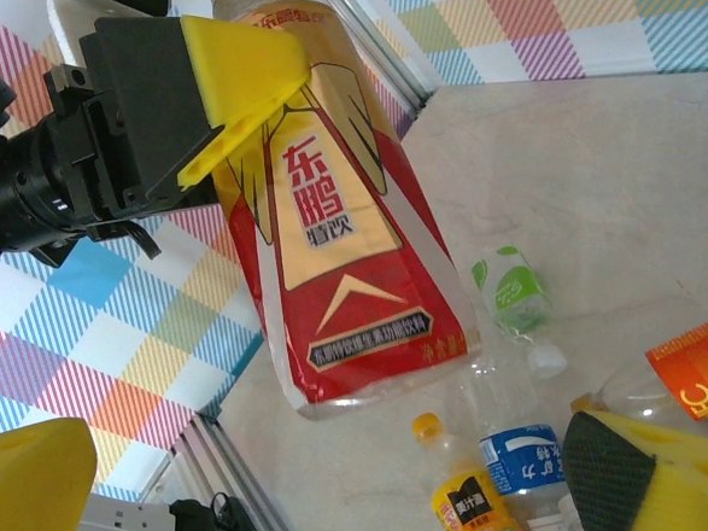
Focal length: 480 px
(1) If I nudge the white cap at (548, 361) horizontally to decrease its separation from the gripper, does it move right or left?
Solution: left
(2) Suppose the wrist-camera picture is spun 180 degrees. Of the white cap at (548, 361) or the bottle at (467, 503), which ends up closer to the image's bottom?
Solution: the white cap
